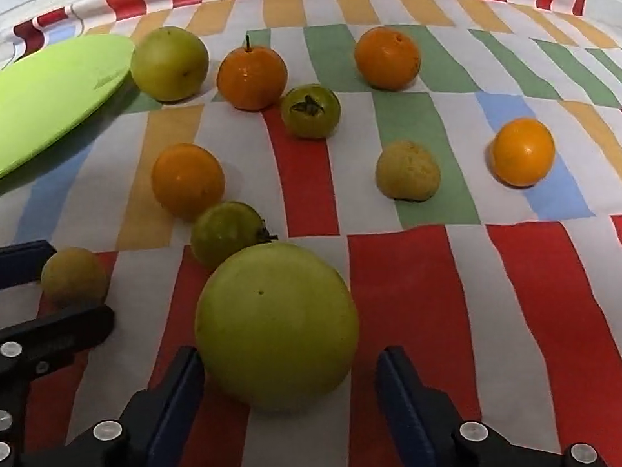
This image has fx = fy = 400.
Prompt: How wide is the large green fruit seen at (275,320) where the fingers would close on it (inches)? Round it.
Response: Approximately 2 in

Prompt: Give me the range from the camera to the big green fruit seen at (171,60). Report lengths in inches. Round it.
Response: Approximately 8 in

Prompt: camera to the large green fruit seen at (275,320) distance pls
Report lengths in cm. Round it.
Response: Approximately 10 cm

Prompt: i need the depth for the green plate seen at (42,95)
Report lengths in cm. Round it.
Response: Approximately 27 cm

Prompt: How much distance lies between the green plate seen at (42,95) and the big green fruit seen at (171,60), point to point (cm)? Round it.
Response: Approximately 15 cm

